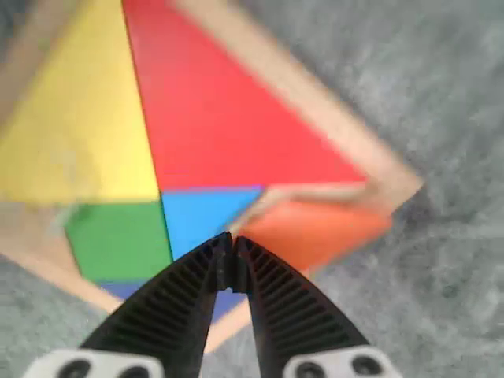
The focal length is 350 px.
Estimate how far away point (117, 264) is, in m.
0.14
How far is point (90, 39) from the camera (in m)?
0.10
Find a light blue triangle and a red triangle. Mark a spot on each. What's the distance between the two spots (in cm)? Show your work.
Light blue triangle: pixel (197, 214), depth ≈ 13.0 cm
Red triangle: pixel (219, 131), depth ≈ 11.6 cm
Gap in the image plane ≈ 3.0 cm
Depth gap = 13.0 − 11.6 = 1.4 cm
Distance = √(gap in the image plane² + depth gap²) = √(3.0² + 1.4²) = 3.3 cm
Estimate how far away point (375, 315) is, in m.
0.15
